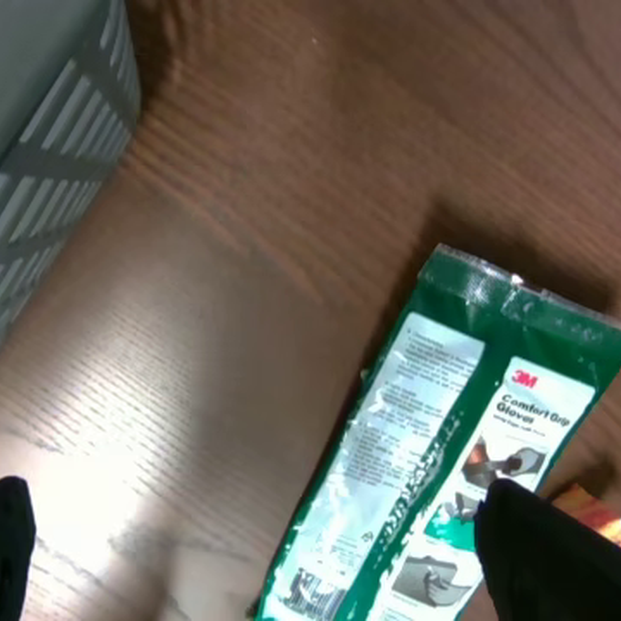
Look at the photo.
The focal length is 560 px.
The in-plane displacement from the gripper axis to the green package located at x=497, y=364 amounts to 151 mm right and 108 mm down.
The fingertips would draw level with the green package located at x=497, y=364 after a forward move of 223 mm.
